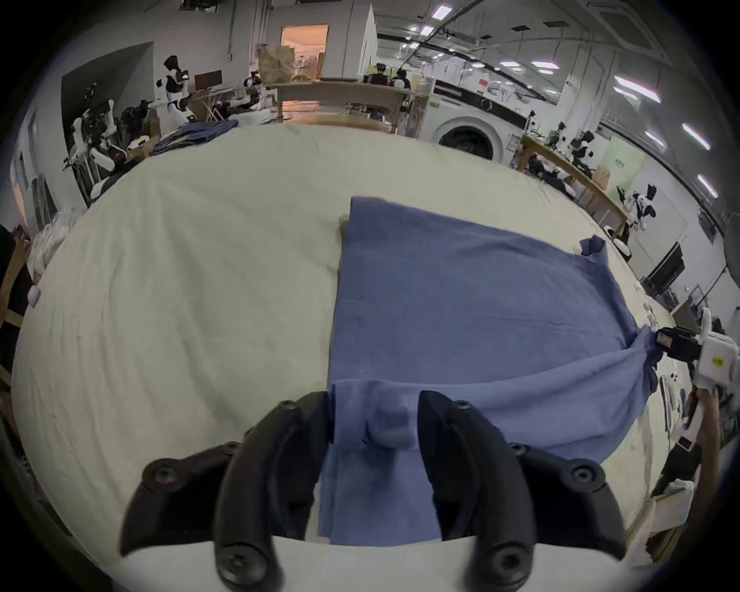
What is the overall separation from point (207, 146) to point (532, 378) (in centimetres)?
80.0

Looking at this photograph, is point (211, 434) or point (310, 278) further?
point (310, 278)

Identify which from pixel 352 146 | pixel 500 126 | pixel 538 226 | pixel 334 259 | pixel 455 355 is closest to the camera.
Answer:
pixel 455 355

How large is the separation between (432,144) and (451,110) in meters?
0.498

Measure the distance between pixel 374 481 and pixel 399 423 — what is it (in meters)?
0.041

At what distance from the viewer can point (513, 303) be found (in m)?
0.205

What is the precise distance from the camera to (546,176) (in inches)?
109.38

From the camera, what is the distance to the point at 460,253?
0.231 m

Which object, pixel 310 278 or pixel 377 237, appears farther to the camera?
pixel 377 237

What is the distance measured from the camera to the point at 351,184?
1.010ft

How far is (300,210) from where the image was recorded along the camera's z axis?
0.247 meters

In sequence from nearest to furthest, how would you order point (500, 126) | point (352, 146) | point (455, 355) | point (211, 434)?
point (211, 434) < point (455, 355) < point (352, 146) < point (500, 126)

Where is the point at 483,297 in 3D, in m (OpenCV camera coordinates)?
(0.113, 0.001, 0.202)

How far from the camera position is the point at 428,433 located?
0.289ft

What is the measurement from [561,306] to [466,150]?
3.966ft

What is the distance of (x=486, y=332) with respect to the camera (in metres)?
0.180

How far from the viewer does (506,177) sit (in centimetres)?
55.0

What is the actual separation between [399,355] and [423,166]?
0.440m

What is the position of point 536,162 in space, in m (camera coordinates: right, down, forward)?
(3.619, -2.927, 3.282)

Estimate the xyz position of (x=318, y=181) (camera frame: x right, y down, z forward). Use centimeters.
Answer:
(-7.8, -17.5, 29.9)

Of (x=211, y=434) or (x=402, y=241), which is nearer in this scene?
(x=211, y=434)

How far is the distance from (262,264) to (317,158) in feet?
0.960

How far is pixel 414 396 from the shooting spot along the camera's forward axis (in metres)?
0.125
